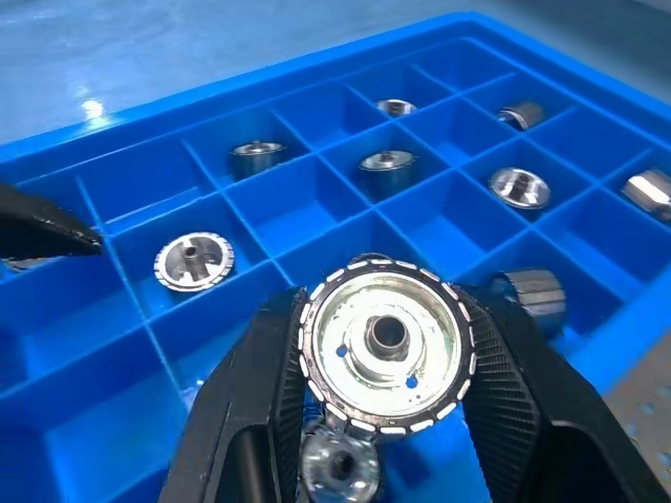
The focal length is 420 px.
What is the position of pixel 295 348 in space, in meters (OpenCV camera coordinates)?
(-0.007, 0.018, 0.077)

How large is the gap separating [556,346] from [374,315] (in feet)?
0.463

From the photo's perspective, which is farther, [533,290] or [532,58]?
[532,58]

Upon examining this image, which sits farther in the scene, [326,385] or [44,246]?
[44,246]

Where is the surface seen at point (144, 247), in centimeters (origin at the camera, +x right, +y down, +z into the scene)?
(-8.6, -0.2, 18.9)

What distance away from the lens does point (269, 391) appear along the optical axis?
0.210ft

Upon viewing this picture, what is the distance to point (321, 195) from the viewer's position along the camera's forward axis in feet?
0.748

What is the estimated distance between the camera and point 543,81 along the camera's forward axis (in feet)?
0.793

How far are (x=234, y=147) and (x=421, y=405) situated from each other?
0.634 feet

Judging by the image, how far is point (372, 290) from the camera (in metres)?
0.088

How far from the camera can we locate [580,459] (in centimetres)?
5.8

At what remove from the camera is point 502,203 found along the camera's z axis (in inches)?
7.71

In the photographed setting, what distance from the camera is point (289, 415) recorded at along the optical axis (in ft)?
0.225

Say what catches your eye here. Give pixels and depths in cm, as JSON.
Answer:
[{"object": "metal rollers", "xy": [386, 347], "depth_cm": 7.7}]

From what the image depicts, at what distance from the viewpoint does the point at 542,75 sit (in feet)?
0.806

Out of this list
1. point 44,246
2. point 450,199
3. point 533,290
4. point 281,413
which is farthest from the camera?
point 450,199

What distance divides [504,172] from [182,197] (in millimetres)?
178

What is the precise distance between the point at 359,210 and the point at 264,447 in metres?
0.155
